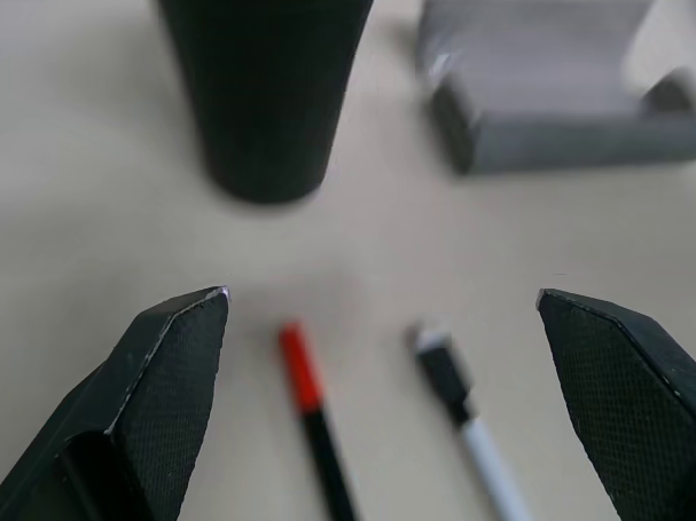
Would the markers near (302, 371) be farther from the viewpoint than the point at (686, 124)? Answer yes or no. No
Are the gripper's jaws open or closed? Open, with nothing held
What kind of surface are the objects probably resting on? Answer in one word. Tabletop
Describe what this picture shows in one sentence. Two open black gripper jaws point towards a pale surface with two blurry marker-like sticks, one red and black and one black and white, with a dark tapered cup-like object and a grey object behind them.
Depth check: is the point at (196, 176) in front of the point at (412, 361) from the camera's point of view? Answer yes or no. No
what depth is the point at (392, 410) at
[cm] 16.7 cm
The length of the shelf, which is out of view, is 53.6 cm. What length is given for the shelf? 53.6 cm
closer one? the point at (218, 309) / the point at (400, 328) The point at (218, 309)
